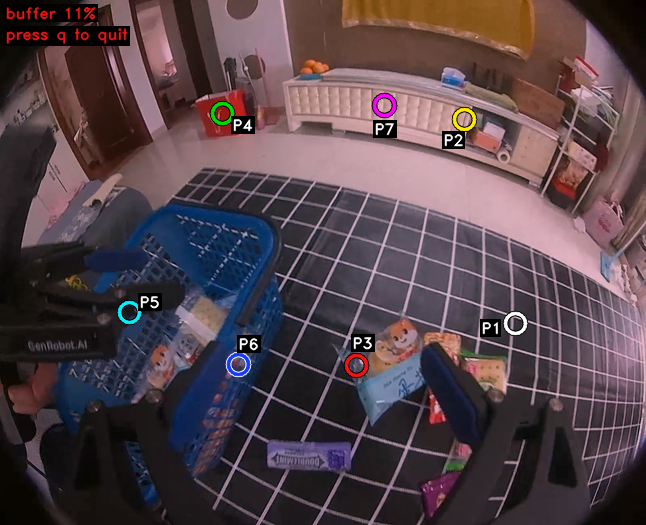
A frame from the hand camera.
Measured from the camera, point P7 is 110.4 cm away.
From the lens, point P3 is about 20.9 cm away.
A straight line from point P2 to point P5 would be 147.8 cm long.
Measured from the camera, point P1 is 24.0 cm away.
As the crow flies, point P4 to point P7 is 111.8 cm.
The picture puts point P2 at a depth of 96.5 cm.
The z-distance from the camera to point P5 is 8.7 cm.
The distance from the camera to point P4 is 138.9 cm.
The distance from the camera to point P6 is 16.9 cm.
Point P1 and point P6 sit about 31.5 cm from each other.
